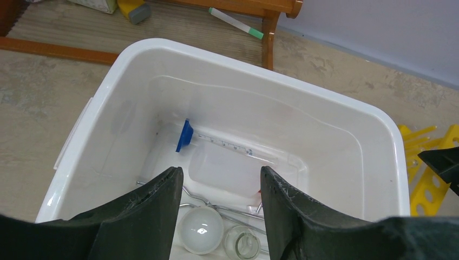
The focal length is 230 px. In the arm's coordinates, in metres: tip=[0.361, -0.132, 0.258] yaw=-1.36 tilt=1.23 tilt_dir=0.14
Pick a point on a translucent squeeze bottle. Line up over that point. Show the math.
Translucent squeeze bottle: pixel (224, 170)
Where the gripper would land: (196, 203)
Error right in the image ~ 0.041 m
Error up in the image ~ 0.048 m
Image right, in the arm's axes = (cos(yaw), sin(yaw)) = (cos(-1.36), sin(-1.36)) = (0.209, -0.978)
Image up, in the arm's axes = (-sin(yaw), cos(yaw)) = (0.978, 0.209)
Move = error right * image right + error up * image up = 0.041 * (0.209, -0.978) + 0.048 * (0.978, 0.209) = (0.056, -0.030) m
Goal = tip + move = (0.361, -0.132) + (0.056, -0.030) = (0.417, -0.162) m
Distance to move = sqrt(0.056**2 + (-0.030)**2) = 0.064 m
Already lined up (within 0.02 m)? 0.064 >= 0.02, so no
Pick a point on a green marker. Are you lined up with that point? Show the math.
Green marker: pixel (235, 23)
Where the gripper would land: (196, 203)
Error right in the image ~ 0.056 m
Error up in the image ~ 0.347 m
Image right, in the arm's axes = (cos(yaw), sin(yaw)) = (cos(-1.36), sin(-1.36)) = (0.209, -0.978)
Image up, in the arm's axes = (-sin(yaw), cos(yaw)) = (0.978, 0.209)
Move = error right * image right + error up * image up = 0.056 * (0.209, -0.978) + 0.347 * (0.978, 0.209) = (0.351, 0.018) m
Goal = tip + move = (0.361, -0.132) + (0.351, 0.018) = (0.712, -0.114) m
Distance to move = sqrt(0.351**2 + 0.018**2) = 0.351 m
Lined up (within 0.02 m)? 0.351 >= 0.02, so no
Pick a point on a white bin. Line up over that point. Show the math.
White bin: pixel (352, 108)
Where the gripper would land: (196, 203)
Error right in the image ~ 0.163 m
Error up in the image ~ 0.094 m
Image right, in the arm's axes = (cos(yaw), sin(yaw)) = (cos(-1.36), sin(-1.36)) = (0.209, -0.978)
Image up, in the arm's axes = (-sin(yaw), cos(yaw)) = (0.978, 0.209)
Move = error right * image right + error up * image up = 0.163 * (0.209, -0.978) + 0.094 * (0.978, 0.209) = (0.126, -0.140) m
Goal = tip + move = (0.361, -0.132) + (0.126, -0.140) = (0.487, -0.272) m
Distance to move = sqrt(0.126**2 + (-0.140)**2) = 0.188 m
Already lined up (within 0.02 m)? 0.188 >= 0.02, so no
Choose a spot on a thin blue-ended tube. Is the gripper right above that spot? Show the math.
Thin blue-ended tube: pixel (185, 135)
Where the gripper would land: (196, 203)
Error right in the image ~ -0.025 m
Error up in the image ~ 0.094 m
Image right, in the arm's axes = (cos(yaw), sin(yaw)) = (cos(-1.36), sin(-1.36)) = (0.209, -0.978)
Image up, in the arm's axes = (-sin(yaw), cos(yaw)) = (0.978, 0.209)
Move = error right * image right + error up * image up = -0.025 * (0.209, -0.978) + 0.094 * (0.978, 0.209) = (0.087, 0.044) m
Goal = tip + move = (0.361, -0.132) + (0.087, 0.044) = (0.448, -0.088) m
Distance to move = sqrt(0.087**2 + 0.044**2) = 0.097 m
Lined up (within 0.02 m)? 0.097 >= 0.02, so no
